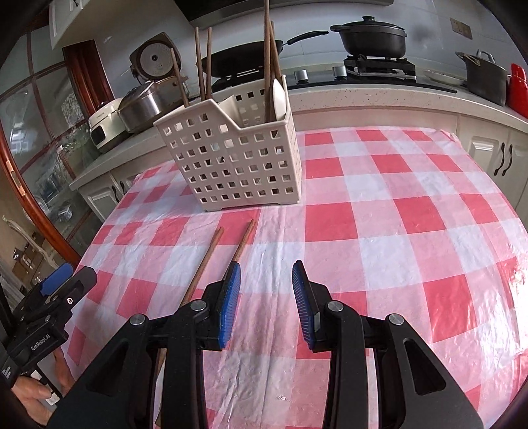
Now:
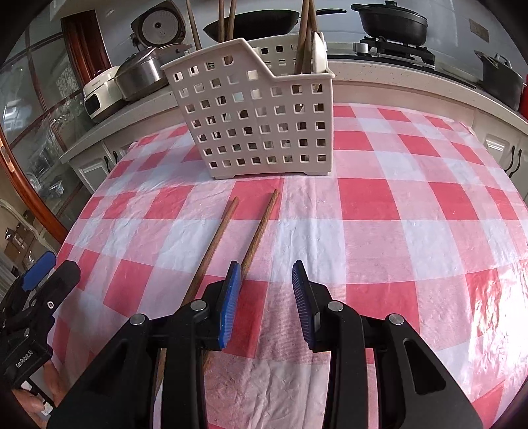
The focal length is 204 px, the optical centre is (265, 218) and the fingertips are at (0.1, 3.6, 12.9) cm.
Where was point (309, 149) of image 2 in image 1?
[277, 184]
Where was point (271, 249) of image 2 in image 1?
[246, 268]
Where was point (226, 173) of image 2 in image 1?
[215, 206]
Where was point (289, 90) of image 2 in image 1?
[253, 138]
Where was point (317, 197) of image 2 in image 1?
[286, 224]
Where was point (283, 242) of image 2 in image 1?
[255, 262]
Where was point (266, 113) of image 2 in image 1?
[238, 158]
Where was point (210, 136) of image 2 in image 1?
[198, 178]
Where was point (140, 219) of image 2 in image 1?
[146, 246]
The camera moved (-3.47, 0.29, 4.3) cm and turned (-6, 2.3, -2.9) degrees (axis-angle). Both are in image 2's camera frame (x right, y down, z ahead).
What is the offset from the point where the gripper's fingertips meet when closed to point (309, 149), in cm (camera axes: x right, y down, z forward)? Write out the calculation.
In image 1: (277, 184)
Lens distortion: small
Without the rotation = (277, 184) rotated by (6, -2.3, 2.9) degrees = (271, 162)
Parallax in x = 271 - 309 = -38 px
Pixels from centre = 271 - 265 = 6 px
Depth = (focal length × move right - pixels from centre × move ahead) / parallax = (204 × (-3.47) - 6 × 4.3) / (-38) = (-707.88 - 25.8) / (-38) = -733.68 / (-38) = 19.3 cm
Right of the camera ≈ 4.4 cm
Down from the camera ≈ -6.8 cm
From the fingertips = (right, down, depth) - fingertips = (4.4, -6.8, 19.3) - (0.1, 3.6, 12.9) = (4.3, -10.4, 6.4) cm
Between the fingers? no
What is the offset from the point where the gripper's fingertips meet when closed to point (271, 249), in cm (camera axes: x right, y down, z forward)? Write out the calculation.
In image 1: (246, 268)
Lens distortion: small
Without the rotation = (246, 268) rotated by (6, -2.3, 2.9) degrees = (236, 245)
Parallax in x = 236 - 271 = -35 px
Pixels from centre = 236 - 265 = -29 px
Depth = (focal length × move right - pixels from centre × move ahead) / parallax = (204 × (-3.47) - (-29) × 4.3) / (-35) = (-707.88 - (-124.7)) / (-35) = -583.18 / (-35) = 16.7 cm
Right of the camera = (x - centre x) × depth / focal length = (271 - 265) × 16.7 / 204 = 0.5 cm
Down from the camera = (y - centre y) × depth / focal length = (249 - 218) × 16.7 / 204 = 2.5 cm
From the fingertips = (right, down, depth) - fingertips = (0.5, 2.5, 16.7) - (0.1, 3.6, 12.9) = (0.4, -1.1, 3.8) cm
Between the fingers? no
